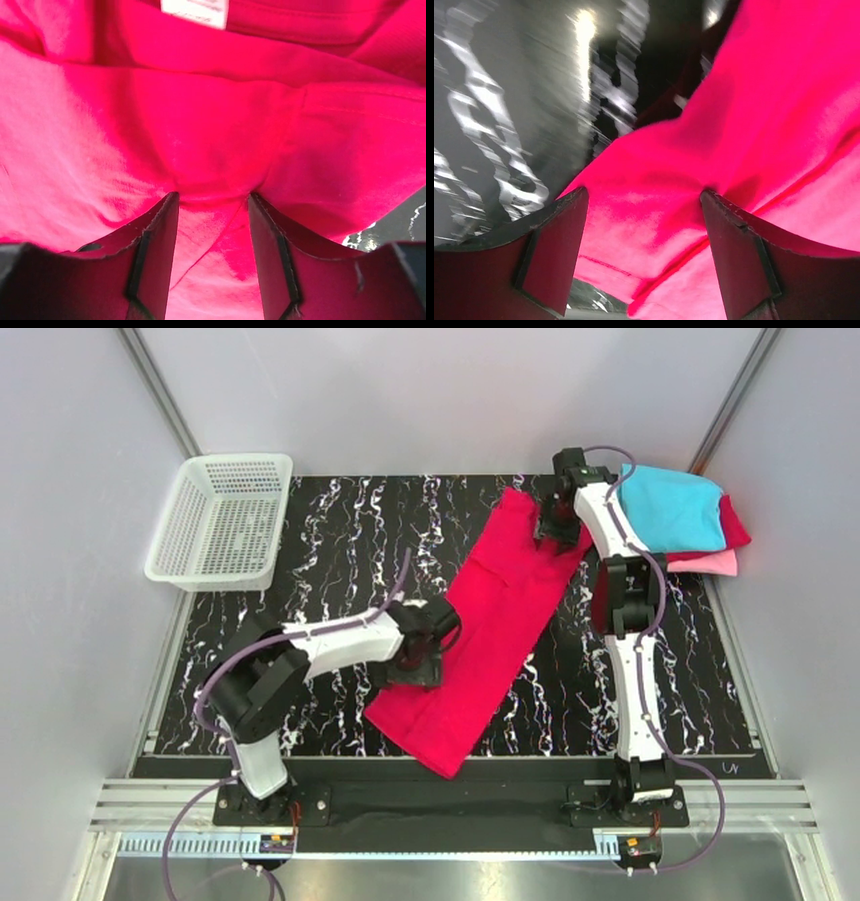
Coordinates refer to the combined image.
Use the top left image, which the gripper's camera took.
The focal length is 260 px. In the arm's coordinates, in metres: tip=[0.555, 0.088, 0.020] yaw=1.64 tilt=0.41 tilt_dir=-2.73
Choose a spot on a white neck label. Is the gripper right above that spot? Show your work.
White neck label: at (194, 12)
Going straight down, the gripper lands at: (212, 197)
Gap right in the image ≈ -0.005 m
Gap up in the image ≈ 0.092 m
Image right, in the arm's axes = (cos(yaw), sin(yaw)) = (cos(1.64), sin(1.64)) = (-0.069, 0.998)
Image up, in the arm's axes = (-sin(yaw), cos(yaw)) = (-0.998, -0.069)
Move = gap right × image right + gap up × image up = -0.005 × (-0.069, 0.998) + 0.092 × (-0.998, -0.069) = (-0.091, -0.011) m
Goal = tip + move = (0.555, 0.088) + (-0.091, -0.011) = (0.464, 0.077) m
Length of the move = √((-0.091)² + (-0.011)²) = 0.092 m
Lined up (within 0.02 m)? 0.092 ≥ 0.02, so no
